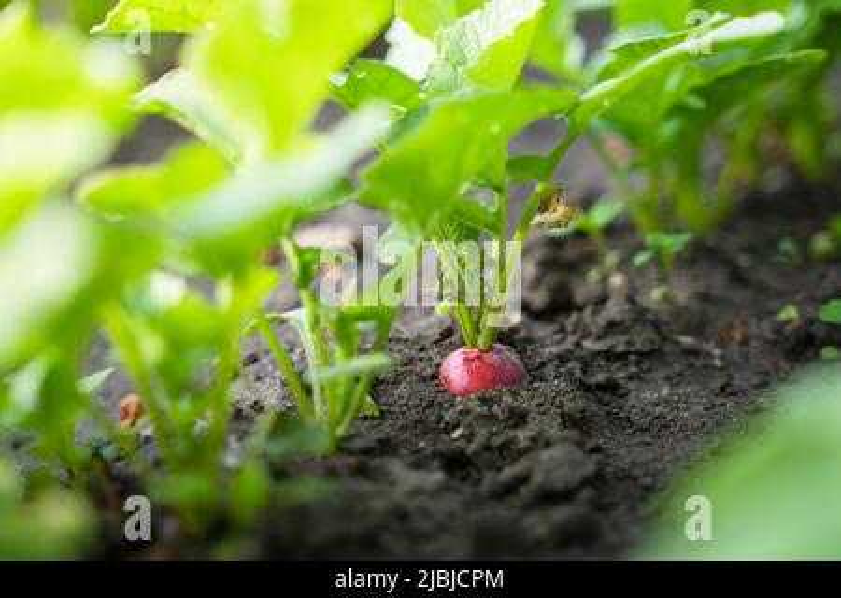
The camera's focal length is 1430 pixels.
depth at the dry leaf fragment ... 50.3 cm.
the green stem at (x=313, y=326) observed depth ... 44.8 cm.
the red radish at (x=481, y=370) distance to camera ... 50.0 cm.
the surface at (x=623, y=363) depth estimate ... 56.1 cm.
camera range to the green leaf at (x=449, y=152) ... 42.2 cm.
